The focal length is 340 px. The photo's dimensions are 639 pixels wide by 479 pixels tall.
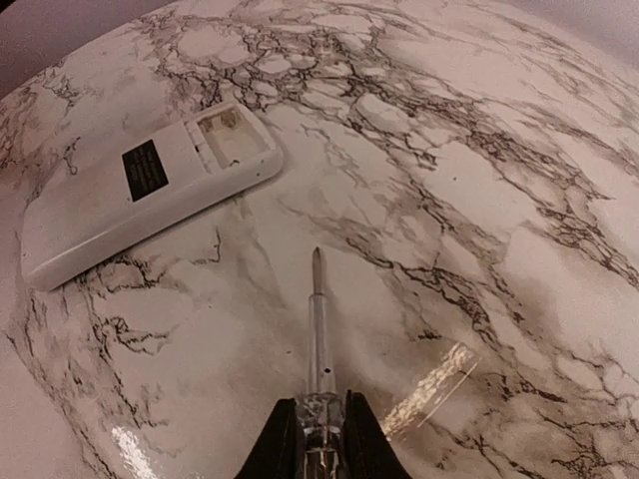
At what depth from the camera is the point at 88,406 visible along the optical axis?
9.8cm

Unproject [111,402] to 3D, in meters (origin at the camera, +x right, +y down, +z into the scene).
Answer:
(-0.072, 0.059, 0.100)

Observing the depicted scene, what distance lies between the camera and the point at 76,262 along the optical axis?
0.12m

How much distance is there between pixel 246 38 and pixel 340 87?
11.9 centimetres

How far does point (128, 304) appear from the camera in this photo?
0.401 ft

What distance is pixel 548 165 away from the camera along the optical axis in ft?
0.50

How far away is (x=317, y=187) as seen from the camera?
150 millimetres

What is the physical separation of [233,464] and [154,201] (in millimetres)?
101

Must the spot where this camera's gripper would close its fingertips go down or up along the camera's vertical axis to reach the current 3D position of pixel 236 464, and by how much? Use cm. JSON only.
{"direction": "down", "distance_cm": 1.9}

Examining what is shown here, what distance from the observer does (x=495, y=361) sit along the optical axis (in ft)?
0.33

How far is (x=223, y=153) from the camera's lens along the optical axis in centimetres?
14.4

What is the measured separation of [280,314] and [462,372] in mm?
66

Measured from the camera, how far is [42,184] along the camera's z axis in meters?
0.17

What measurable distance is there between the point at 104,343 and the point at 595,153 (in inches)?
10.79

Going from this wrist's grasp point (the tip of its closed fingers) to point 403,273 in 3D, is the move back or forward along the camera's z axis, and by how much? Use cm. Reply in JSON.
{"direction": "forward", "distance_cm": 2.9}

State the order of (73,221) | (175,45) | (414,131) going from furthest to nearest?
(175,45)
(414,131)
(73,221)

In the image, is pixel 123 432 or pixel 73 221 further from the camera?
pixel 73 221

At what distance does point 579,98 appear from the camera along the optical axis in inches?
7.57

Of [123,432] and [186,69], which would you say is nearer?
[123,432]

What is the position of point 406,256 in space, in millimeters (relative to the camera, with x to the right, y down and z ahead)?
(36, 7, 127)

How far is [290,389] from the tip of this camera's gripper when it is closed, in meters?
0.01

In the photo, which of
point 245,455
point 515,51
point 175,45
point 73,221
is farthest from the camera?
point 175,45

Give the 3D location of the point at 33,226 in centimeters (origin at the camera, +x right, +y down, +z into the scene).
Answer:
(-13.2, -0.5, 12.7)

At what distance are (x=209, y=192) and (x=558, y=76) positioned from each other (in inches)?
10.92

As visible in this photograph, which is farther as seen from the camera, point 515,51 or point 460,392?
point 515,51

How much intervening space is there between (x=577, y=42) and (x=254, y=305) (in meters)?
0.42

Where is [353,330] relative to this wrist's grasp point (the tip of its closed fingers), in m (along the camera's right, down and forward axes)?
(0.012, -0.020, 0.019)
